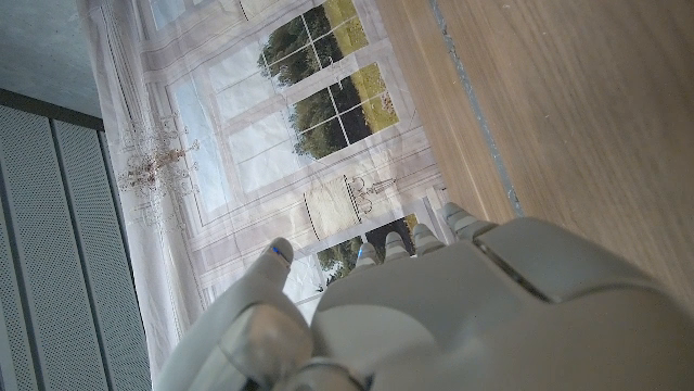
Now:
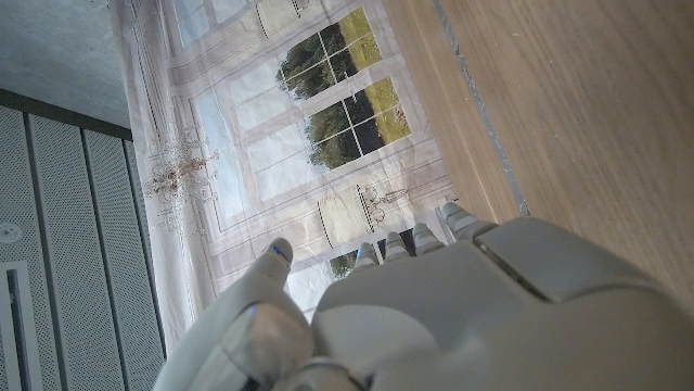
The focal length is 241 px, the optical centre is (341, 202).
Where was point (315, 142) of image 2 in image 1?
[299, 131]
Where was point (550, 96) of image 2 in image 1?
[542, 72]
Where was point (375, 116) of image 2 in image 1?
[362, 104]
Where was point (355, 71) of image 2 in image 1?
[340, 56]
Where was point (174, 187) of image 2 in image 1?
[151, 180]
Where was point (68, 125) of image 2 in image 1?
[36, 115]
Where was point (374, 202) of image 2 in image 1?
[362, 192]
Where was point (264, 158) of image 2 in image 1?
[246, 148]
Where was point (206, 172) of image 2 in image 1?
[186, 163]
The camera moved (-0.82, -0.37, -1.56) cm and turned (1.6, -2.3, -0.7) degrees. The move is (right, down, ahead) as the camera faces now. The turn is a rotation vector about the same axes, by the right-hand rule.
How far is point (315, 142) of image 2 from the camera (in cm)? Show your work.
Match in image 1: (299, 131)
Lens distortion: small
Corrected for the turn = (299, 131) rotated by (-1.6, 2.3, 0.7) degrees = (310, 138)
Parallax in x = 310 - 315 = -5 px, too small to triangulate
Estimated depth: about 61.6 cm
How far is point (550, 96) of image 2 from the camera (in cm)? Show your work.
Match in image 1: (542, 72)
Lens distortion: small, but non-square pixels can throw off triangulation
Estimated depth: about 18.2 cm
